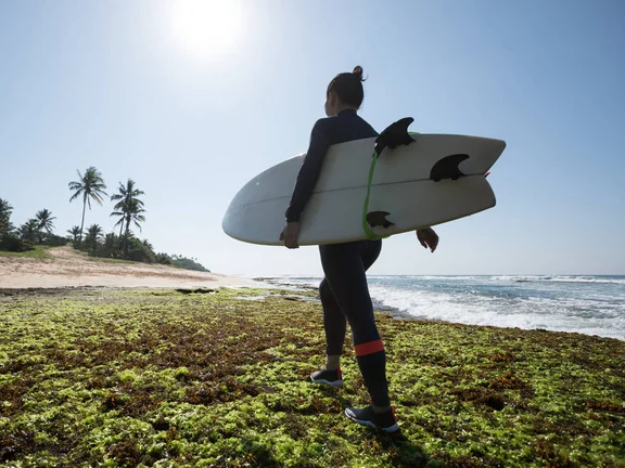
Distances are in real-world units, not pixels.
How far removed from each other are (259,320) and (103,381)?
3.65 m

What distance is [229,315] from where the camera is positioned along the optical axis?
6552 mm

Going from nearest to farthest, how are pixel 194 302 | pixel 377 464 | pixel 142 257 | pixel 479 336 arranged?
pixel 377 464, pixel 479 336, pixel 194 302, pixel 142 257

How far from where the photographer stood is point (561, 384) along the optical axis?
283 cm

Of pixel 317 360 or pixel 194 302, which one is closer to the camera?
pixel 317 360

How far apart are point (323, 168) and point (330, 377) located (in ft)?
5.98

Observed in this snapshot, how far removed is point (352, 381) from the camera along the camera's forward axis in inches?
110

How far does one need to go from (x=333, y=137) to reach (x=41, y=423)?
2.73 meters

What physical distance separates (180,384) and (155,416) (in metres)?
0.58

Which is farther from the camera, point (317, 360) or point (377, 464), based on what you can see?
point (317, 360)

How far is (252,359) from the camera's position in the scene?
339 cm

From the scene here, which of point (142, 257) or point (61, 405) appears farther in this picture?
point (142, 257)

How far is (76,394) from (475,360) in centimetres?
375

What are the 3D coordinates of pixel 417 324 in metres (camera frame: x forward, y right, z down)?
(5.99, 1.99, 1.72)

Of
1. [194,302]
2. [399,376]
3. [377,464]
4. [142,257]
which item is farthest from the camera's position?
[142,257]

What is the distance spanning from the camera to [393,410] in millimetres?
1995

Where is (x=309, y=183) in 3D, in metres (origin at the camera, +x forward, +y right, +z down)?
(2.50, -0.02, -0.40)

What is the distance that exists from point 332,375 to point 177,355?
68.0 inches

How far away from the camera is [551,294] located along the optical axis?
75.8 ft

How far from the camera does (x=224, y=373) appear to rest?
2915mm

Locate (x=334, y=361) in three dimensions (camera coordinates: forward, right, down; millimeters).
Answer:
(2741, 195, 1104)

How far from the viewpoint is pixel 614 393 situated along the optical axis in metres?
2.63

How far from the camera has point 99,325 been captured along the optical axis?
4.68 m
